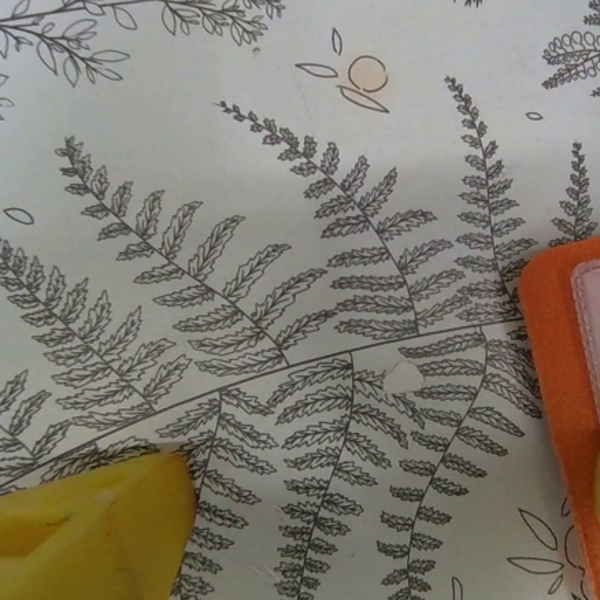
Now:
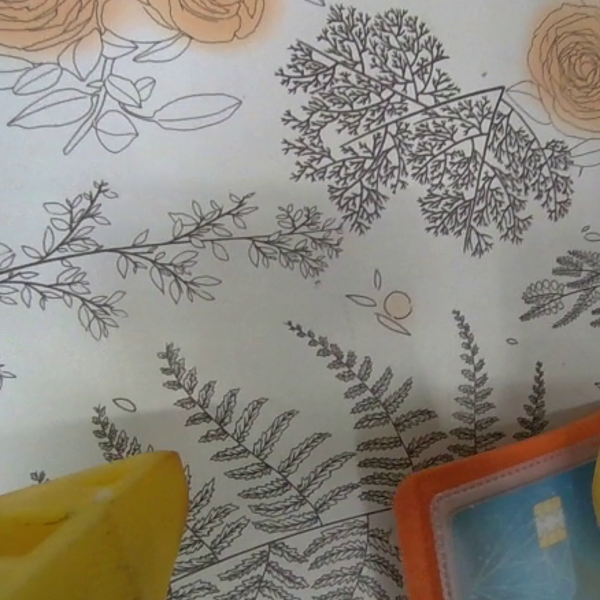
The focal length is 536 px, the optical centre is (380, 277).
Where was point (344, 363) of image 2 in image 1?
[301, 153]
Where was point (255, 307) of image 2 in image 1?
[176, 86]
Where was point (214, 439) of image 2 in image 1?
[136, 255]
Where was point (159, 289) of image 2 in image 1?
[51, 70]
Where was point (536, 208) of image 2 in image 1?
out of view
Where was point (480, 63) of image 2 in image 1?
out of view
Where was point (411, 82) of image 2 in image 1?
out of view
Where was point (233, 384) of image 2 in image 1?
[155, 185]
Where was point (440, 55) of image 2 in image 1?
out of view
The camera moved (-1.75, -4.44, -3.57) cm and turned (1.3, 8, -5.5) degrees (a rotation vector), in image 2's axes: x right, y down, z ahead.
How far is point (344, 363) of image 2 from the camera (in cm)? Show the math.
Same point in image 1: (301, 153)
Lens distortion: small
Without the rotation = (301, 153) rotated by (-1.3, -8, 5.5) degrees = (235, 151)
Disparity in y = 151 − 363 = -212 px
Pixels from centre = 151 − 277 = -126 px
Depth = (focal length × move down − pixels from centre × move ahead) ÷ disparity = (536 × (-4.44) − (-126) × (-3.57)) ÷ (-212) = (-2379.84 − 449.82) ÷ (-212) = -2829.66 ÷ (-212) = 13.3 cm
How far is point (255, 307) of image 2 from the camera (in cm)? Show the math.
Same point in image 1: (176, 86)
Lens distortion: small
Without the rotation = (176, 86) rotated by (-1.3, -8, 5.5) degrees = (108, 65)
Disparity in y = 65 − 307 = -242 px
Pixels from centre = 65 − 277 = -212 px
Depth = (focal length × move down − pixels from centre × move ahead) ÷ disparity = (536 × (-4.44) − (-212) × (-3.57)) ÷ (-242) = (-2379.84 − 756.84) ÷ (-242) = -3136.68 ÷ (-242) = 13.0 cm
